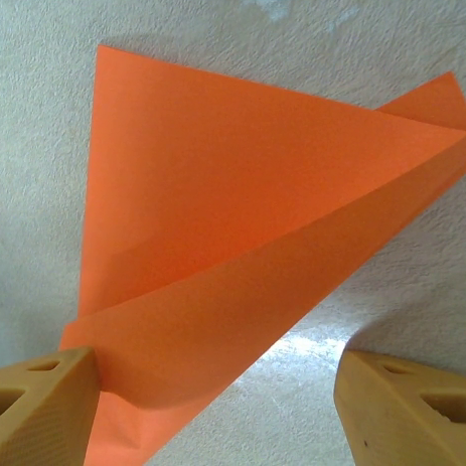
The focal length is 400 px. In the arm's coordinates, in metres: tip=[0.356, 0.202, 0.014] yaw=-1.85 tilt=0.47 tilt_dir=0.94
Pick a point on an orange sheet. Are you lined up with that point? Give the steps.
Orange sheet: pixel (241, 194)
Going straight down, the gripper lands at: (222, 365)
Offset right in the picture ≈ 0.002 m
Offset up in the picture ≈ 0.040 m
Picture right, in the arm's axes = (cos(yaw), sin(yaw)) = (cos(-1.85), sin(-1.85)) = (-0.276, -0.961)
Picture up, in the arm's axes = (-sin(yaw), cos(yaw)) = (0.961, -0.276)
Move = offset right · picture right + offset up · picture up = 0.002 · (-0.276, -0.961) + 0.040 · (0.961, -0.276) = (0.038, -0.013) m
New position = tip + move = (0.356, 0.202) + (0.038, -0.013) = (0.394, 0.189) m
Length of the move = √(0.038² + (-0.013)²) = 0.040 m
Lined up (within 0.02 m)? 0.040 ≥ 0.02, so no
